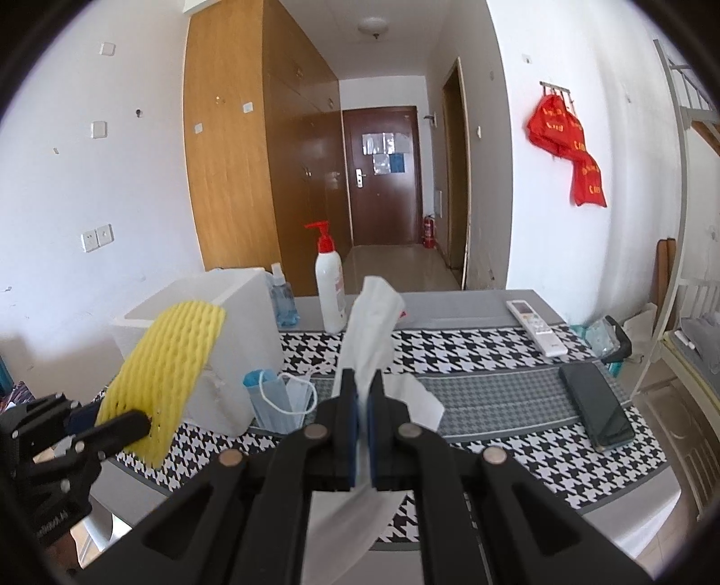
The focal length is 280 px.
Find the depth of the remote @ 535,326.
Around 424 mm.
Depth of the white tissue @ 369,315 from the viewer?
Its depth is about 140 mm.
Can you tell how far the red-pump lotion bottle @ 329,288 is from the camera?
The camera is 464 mm from the red-pump lotion bottle @ 329,288.
How far from the camera would you say the blue sanitizer bottle @ 281,296 is?
Close to 516 mm.
I want to know how far the houndstooth cloth @ 473,351 is from the camera.
It's 417 mm away.
Which is the closer of the two, the point at 430,221 or the white foam box @ 244,330?
Pretty sure it's the white foam box @ 244,330.
Tell me the distance from the viewpoint to the point at 505,139.
1088 mm or so.
Depth reading at the point at 232,317?
Depth: 290 mm.
